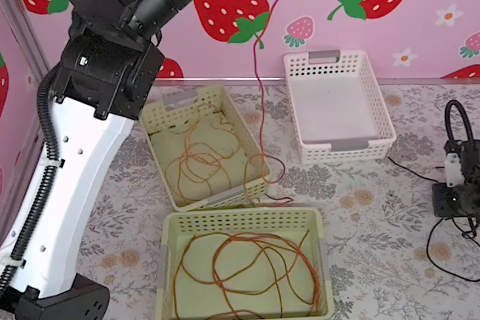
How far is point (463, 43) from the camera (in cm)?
119.1
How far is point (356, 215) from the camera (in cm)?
99.8
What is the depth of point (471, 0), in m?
1.095
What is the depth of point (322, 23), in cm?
114.5
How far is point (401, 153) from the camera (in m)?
1.101
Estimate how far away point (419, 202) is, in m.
1.011
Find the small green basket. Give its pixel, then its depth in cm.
(205, 152), 109.4 cm
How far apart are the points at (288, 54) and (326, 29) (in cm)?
11.0
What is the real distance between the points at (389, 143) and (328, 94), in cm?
24.1
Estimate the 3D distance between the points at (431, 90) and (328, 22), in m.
0.328
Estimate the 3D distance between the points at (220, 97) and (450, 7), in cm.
57.8
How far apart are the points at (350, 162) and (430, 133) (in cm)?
22.5
